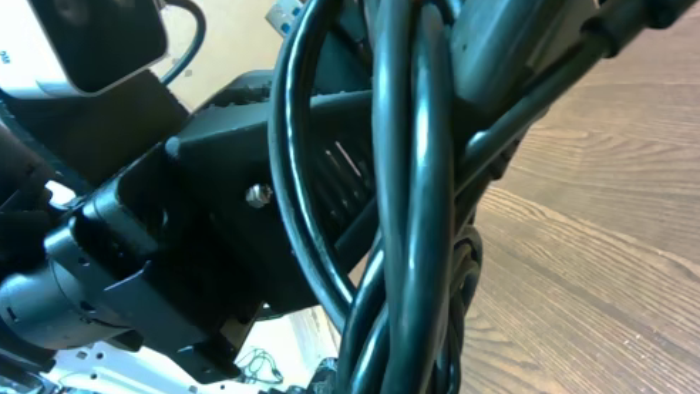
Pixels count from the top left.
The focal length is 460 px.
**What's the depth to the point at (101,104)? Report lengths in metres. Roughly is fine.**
0.14

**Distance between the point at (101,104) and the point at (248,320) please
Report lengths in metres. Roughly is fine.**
0.08

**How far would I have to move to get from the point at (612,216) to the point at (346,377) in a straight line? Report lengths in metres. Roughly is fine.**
0.51

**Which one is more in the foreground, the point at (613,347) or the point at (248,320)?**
point at (248,320)

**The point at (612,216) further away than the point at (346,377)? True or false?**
true

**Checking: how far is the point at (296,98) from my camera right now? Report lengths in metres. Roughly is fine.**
0.10

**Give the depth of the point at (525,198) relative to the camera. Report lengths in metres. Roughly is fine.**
0.62

